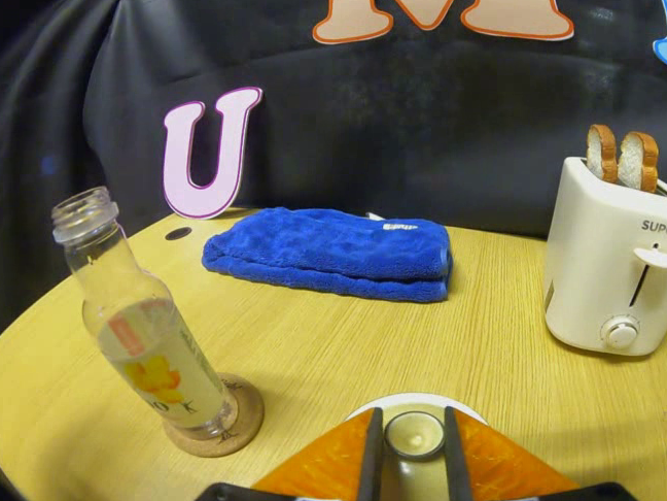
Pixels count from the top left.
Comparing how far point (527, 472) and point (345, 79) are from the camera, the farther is point (345, 79).
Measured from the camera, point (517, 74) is 13.7 inches away.
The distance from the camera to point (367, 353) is 11.1 inches.
